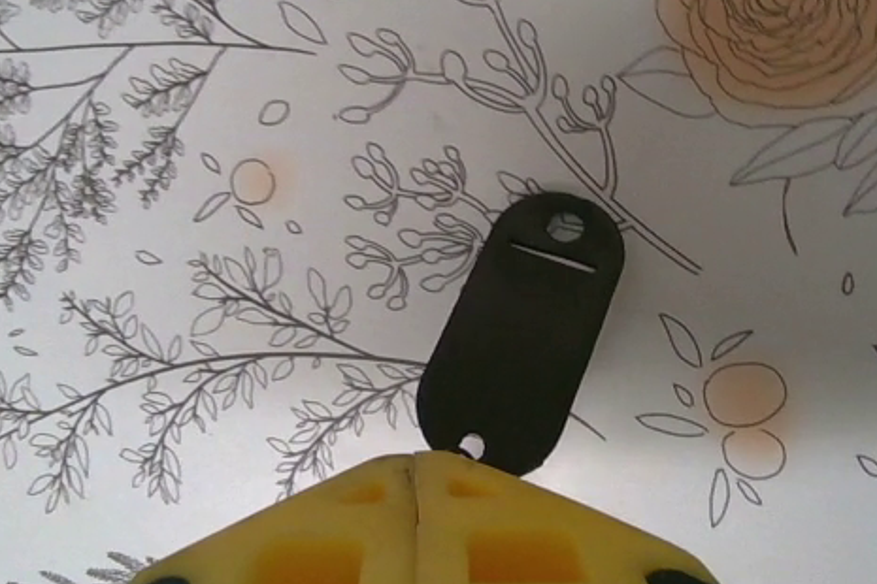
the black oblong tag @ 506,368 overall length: 4.2 cm
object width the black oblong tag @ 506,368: 2.3 cm
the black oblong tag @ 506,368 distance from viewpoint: 11.4 cm
